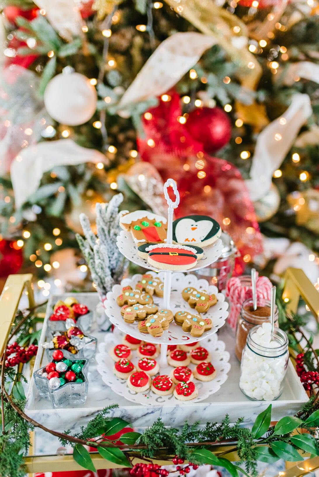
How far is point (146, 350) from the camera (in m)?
1.049
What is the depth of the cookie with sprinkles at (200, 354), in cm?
104.4
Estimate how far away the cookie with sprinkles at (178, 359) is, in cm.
103.7
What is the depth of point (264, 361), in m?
0.922
